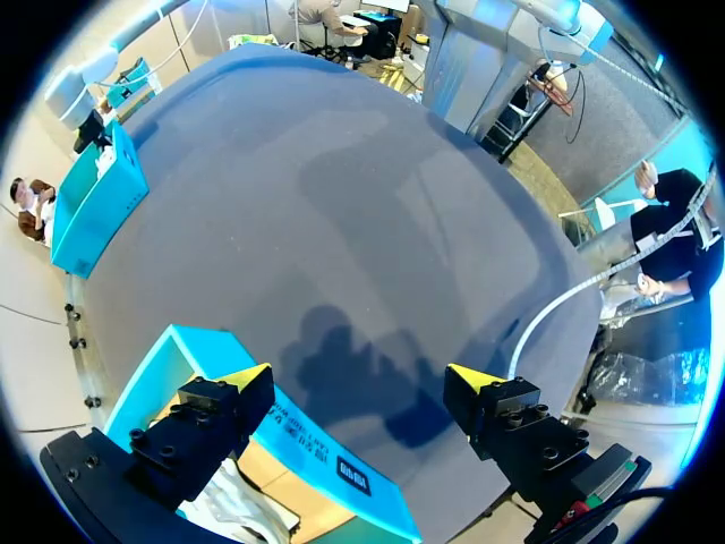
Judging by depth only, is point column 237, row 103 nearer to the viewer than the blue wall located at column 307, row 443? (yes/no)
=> No
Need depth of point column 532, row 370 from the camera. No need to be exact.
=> 341 mm
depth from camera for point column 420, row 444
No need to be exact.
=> 297 mm
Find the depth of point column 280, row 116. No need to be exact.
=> 437 mm
